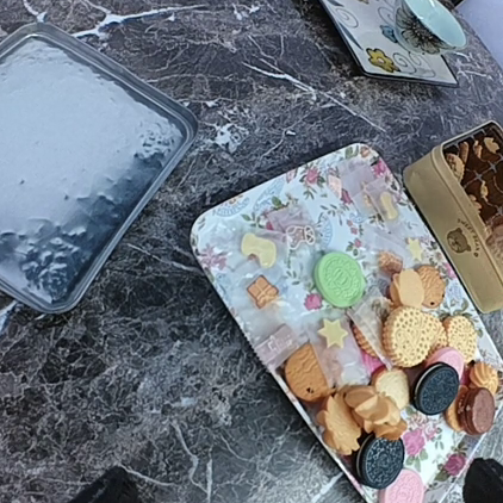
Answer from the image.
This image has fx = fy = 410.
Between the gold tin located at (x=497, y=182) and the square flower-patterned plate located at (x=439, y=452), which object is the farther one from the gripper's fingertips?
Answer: the gold tin
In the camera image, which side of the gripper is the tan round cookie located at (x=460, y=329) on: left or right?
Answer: right
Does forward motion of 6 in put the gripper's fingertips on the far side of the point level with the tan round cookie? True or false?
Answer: false
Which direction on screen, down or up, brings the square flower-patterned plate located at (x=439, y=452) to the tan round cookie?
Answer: up
